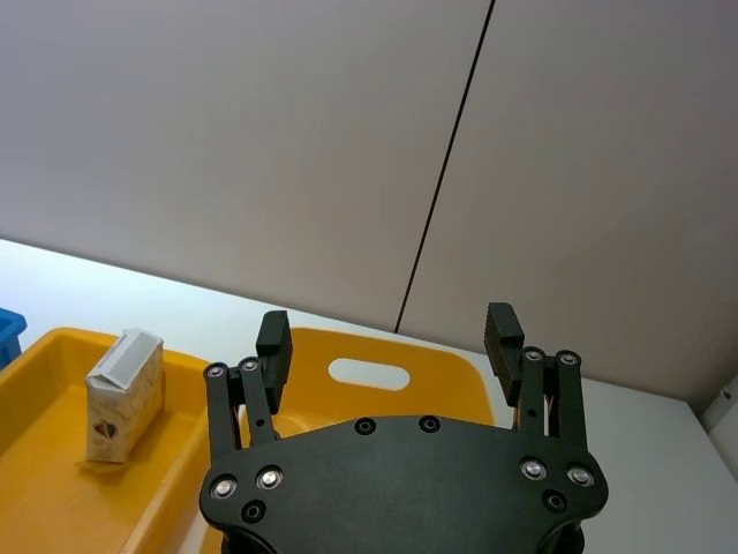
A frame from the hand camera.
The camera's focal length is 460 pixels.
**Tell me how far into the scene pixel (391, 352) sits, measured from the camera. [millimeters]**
Approximately 436 millimeters

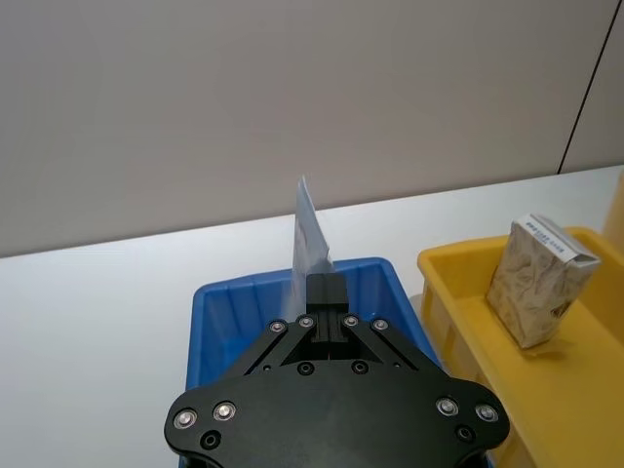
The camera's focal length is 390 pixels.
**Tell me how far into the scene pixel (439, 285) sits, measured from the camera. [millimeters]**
Approximately 333 millimeters

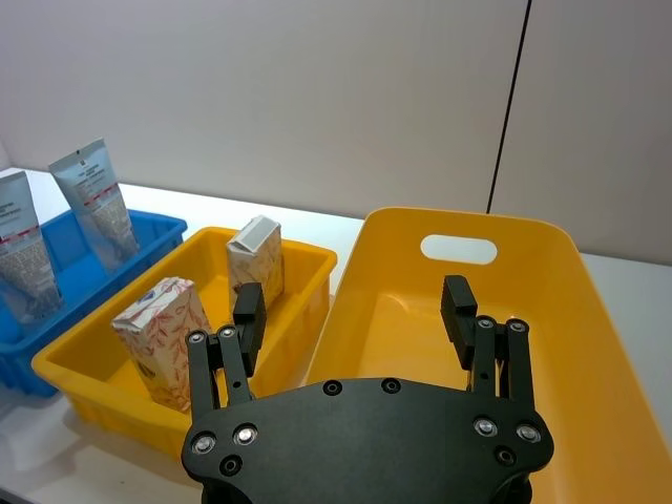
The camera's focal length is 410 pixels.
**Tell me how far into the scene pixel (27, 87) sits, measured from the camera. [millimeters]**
Approximately 756 millimeters

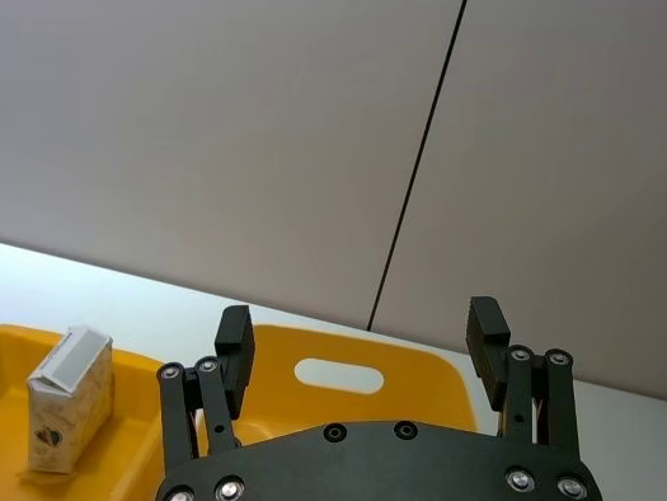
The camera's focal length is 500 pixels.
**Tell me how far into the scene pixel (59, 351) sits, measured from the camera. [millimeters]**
Approximately 359 millimeters

